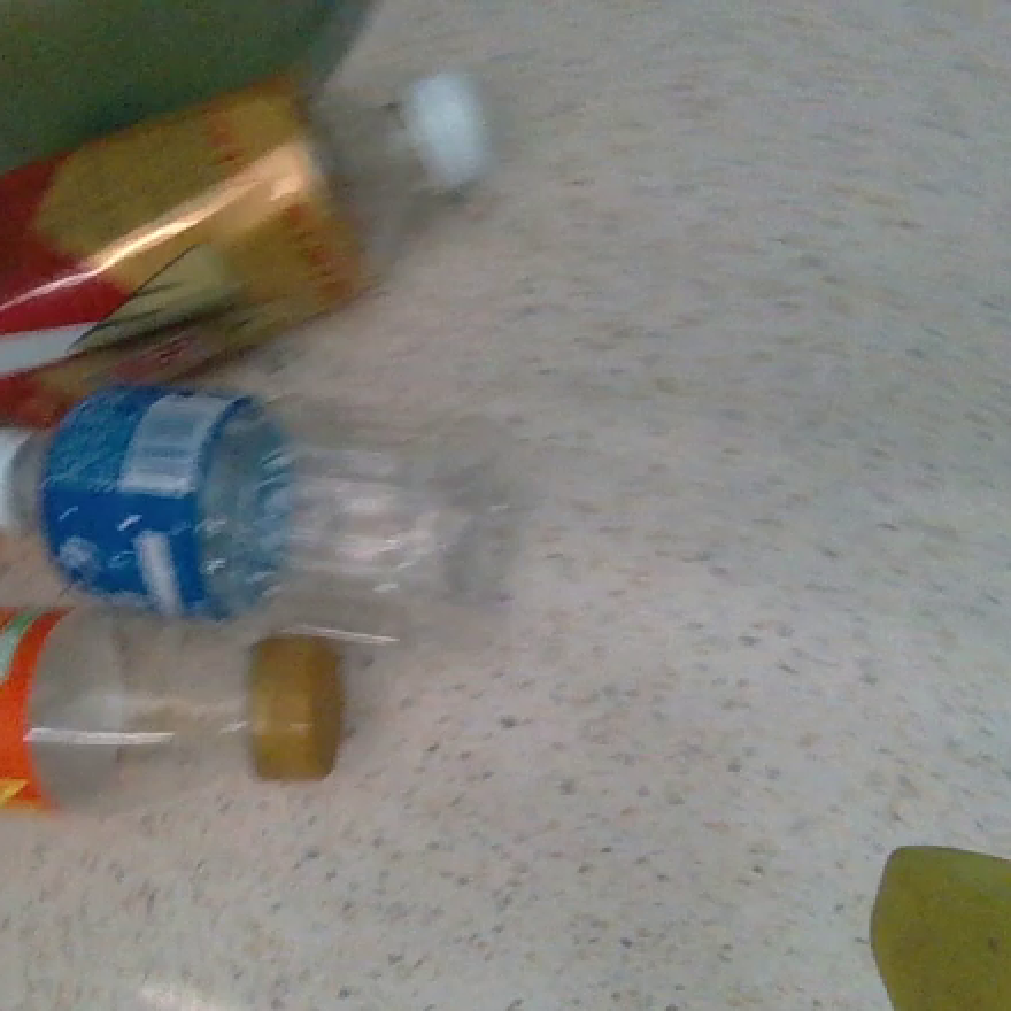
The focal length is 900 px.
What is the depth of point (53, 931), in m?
0.28
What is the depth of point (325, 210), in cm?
23.9
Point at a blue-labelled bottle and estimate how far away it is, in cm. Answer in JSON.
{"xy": [175, 504], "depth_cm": 22.3}
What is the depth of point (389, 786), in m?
0.26
